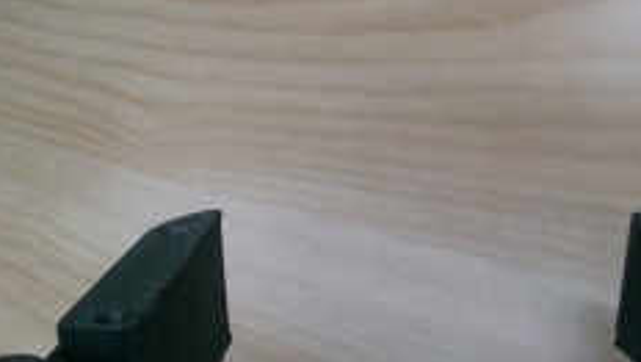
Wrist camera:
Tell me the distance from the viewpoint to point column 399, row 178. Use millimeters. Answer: roughly 135 millimeters
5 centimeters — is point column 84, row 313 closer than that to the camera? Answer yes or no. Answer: no
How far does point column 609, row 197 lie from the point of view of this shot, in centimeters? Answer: roughly 12.1 centimeters
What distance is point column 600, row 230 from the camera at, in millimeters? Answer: roughly 118 millimeters
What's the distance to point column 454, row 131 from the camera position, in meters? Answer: roughly 0.138 meters
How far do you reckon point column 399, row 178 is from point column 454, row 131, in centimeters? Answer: roughly 1.8 centimeters
